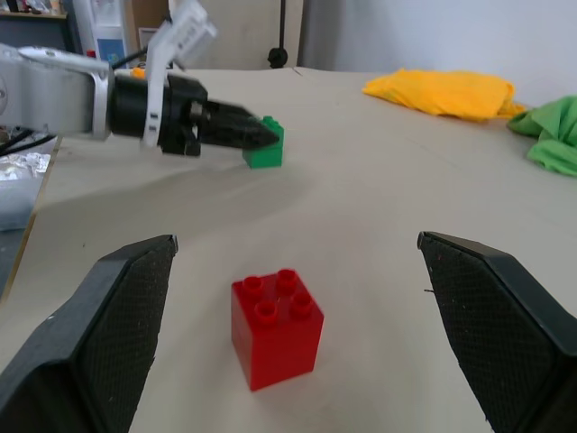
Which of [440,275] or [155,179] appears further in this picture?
[155,179]

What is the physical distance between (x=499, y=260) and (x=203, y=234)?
20.3 cm

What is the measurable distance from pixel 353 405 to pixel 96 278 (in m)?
0.128

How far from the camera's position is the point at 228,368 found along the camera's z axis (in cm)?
16.5

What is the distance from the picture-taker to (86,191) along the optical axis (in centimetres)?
28.7

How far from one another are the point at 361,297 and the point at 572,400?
0.499 feet

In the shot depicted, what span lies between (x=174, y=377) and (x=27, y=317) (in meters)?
0.088

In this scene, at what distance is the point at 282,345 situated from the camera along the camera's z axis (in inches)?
5.77

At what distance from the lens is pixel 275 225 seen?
0.266 meters

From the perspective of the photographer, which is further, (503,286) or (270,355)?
(270,355)

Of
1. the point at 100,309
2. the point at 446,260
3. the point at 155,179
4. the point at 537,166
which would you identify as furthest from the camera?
the point at 537,166

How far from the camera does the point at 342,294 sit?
0.684 feet

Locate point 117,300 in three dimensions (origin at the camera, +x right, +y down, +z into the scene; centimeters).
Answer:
(-3.1, 1.6, 6.7)

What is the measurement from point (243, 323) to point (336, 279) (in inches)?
3.43

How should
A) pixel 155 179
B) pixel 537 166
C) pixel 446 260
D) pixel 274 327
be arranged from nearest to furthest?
pixel 446 260 → pixel 274 327 → pixel 155 179 → pixel 537 166

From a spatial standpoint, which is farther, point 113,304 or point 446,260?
point 446,260

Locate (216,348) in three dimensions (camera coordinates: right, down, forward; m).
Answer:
(-0.033, 0.066, 0.173)

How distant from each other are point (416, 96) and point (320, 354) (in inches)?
21.13

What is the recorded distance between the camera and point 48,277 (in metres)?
0.205

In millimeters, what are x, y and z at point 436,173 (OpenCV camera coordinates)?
(162, -43, 374)

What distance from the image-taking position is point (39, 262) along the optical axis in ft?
0.704

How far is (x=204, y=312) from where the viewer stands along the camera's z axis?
191 millimetres

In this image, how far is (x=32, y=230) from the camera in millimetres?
240
